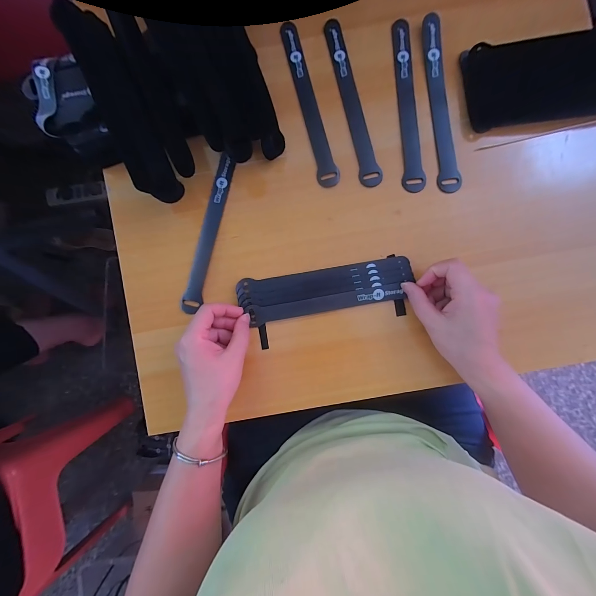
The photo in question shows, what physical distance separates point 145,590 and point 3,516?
485mm

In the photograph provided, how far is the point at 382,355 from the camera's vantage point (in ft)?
1.04

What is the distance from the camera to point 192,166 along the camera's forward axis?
306 millimetres

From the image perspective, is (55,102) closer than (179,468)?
No

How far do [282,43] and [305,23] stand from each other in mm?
38

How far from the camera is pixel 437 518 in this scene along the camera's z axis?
0.531ft

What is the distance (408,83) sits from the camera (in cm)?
33.8

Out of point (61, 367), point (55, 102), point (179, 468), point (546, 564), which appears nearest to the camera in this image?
point (546, 564)

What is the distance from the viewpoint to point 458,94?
1.110 ft

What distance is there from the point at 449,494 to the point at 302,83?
436 millimetres

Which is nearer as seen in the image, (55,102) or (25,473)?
(55,102)

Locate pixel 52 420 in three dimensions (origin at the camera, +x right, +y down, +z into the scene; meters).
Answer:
(-0.726, 0.362, 0.811)

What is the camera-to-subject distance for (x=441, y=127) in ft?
1.09

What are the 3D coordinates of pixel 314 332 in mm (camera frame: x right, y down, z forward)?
(20, 41, 328)

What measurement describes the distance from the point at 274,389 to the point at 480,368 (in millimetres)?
217

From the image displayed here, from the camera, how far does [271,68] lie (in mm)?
348

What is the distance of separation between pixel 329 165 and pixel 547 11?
1.069 feet

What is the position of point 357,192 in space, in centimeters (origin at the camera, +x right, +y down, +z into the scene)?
(7.1, -12.5, 32.7)

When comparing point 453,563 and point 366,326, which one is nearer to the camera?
point 453,563

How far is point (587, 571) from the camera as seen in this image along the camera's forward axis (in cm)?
13.9

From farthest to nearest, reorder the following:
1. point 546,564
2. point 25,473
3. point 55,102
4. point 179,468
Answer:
point 25,473, point 55,102, point 179,468, point 546,564

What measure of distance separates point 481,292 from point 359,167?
7.66 inches

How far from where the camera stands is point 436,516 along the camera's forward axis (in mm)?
163
